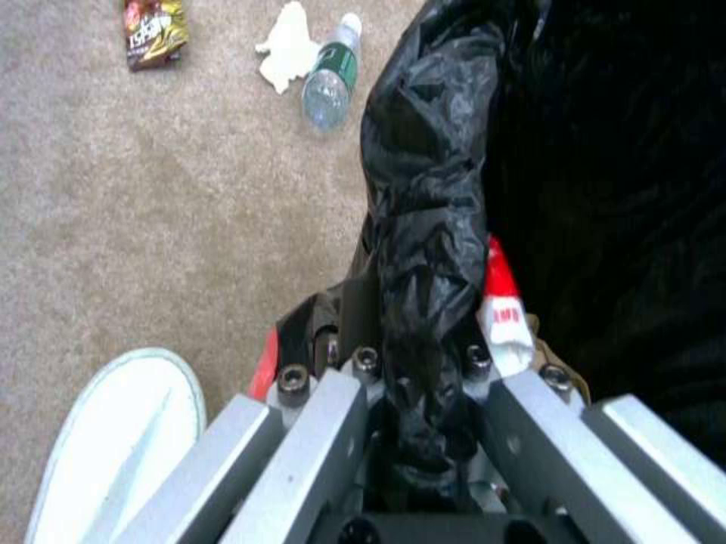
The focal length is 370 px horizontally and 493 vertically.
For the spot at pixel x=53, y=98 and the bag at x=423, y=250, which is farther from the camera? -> the spot at pixel x=53, y=98
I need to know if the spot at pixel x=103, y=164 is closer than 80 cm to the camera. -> yes
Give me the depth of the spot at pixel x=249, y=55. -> 49.2 cm
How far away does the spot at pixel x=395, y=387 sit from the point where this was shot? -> 9.3 cm
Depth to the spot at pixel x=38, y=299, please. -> 31.9 cm
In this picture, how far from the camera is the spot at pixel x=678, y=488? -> 6.4 cm
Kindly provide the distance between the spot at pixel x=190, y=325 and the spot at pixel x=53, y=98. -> 24.3 cm
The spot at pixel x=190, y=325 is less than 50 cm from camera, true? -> yes
